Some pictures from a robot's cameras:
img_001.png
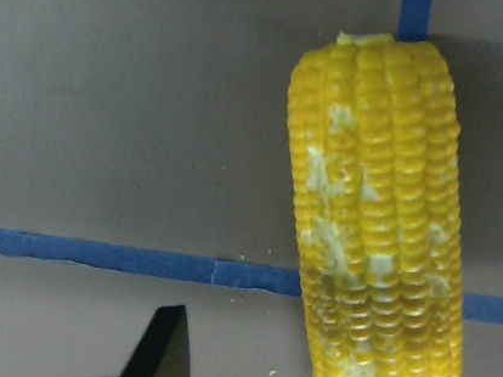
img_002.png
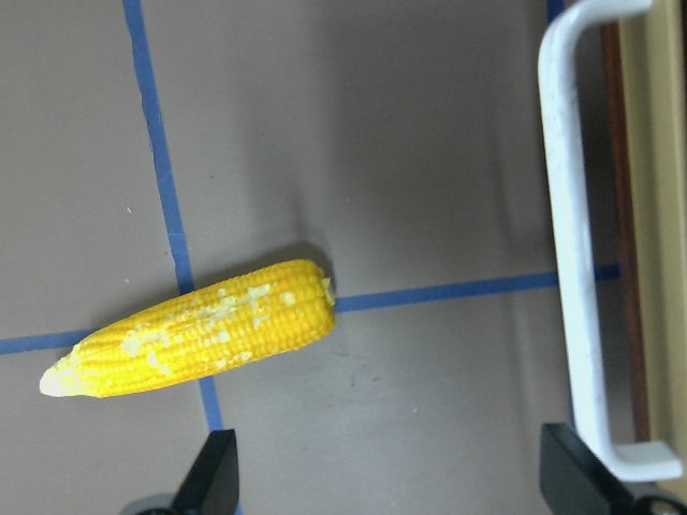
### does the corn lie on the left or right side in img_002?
left

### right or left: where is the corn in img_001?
right

